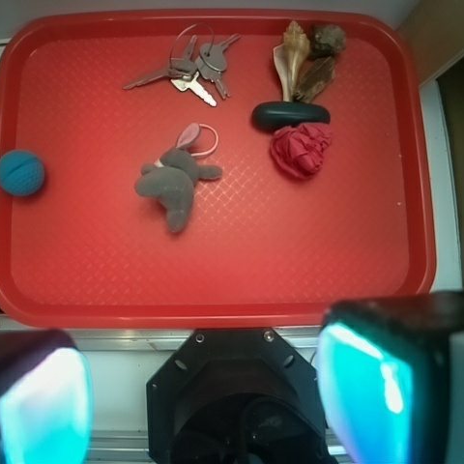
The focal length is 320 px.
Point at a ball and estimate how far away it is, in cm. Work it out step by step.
Location: (20, 172)
Opposite edges: (20, 150), (20, 196)
Span in the image = 196 - 150 = 46 px
True span ~ 4.3 cm
Distance from the camera = focal length * true span / span in the image = 320 * 4.3 / 46 = 29.9 cm
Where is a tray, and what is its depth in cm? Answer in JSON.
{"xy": [202, 281], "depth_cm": 30.3}
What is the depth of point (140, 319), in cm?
28.4
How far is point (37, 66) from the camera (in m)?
0.319
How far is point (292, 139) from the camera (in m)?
0.291
